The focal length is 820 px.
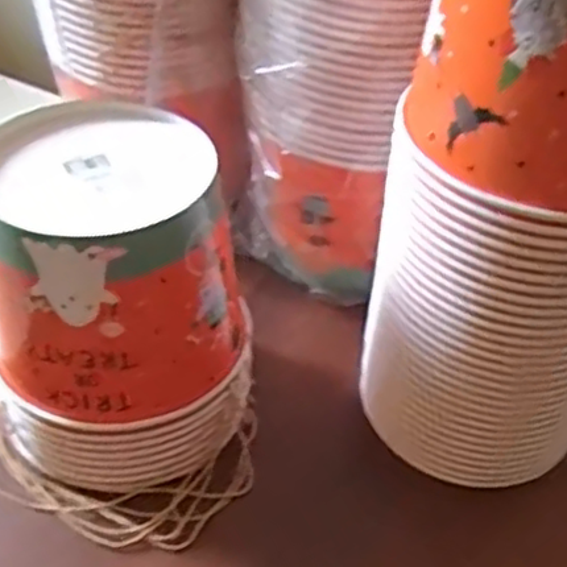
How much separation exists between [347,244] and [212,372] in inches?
7.18

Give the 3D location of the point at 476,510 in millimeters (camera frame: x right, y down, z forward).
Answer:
(128, 152, 525)

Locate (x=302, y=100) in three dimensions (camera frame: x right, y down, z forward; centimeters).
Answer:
(1.4, -12.2, 56.1)

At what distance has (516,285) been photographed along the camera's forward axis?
0.46 meters

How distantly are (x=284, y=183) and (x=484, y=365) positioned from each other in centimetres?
21.4

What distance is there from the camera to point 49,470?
542mm

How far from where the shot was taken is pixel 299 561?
0.50 m

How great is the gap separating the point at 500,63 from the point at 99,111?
25.1 centimetres

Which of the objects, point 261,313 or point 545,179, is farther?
point 261,313

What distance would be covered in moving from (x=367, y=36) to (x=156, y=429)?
10.97 inches

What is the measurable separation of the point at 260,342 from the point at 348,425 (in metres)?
0.09

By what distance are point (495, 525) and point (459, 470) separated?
0.145ft

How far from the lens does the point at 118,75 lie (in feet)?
2.13

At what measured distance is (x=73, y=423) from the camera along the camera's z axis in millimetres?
502

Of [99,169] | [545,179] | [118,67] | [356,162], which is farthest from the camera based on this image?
[118,67]

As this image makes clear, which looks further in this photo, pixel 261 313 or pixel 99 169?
pixel 261 313

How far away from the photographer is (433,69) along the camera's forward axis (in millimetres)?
413

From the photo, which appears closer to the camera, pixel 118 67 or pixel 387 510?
pixel 387 510

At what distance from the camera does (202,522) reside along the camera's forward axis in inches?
20.44

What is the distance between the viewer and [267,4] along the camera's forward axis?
53.7cm

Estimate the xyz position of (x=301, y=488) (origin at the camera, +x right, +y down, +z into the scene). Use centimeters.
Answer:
(1.2, 13.6, 53.9)

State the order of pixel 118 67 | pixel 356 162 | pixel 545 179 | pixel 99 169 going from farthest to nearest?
pixel 118 67, pixel 356 162, pixel 99 169, pixel 545 179

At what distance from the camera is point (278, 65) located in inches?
21.79
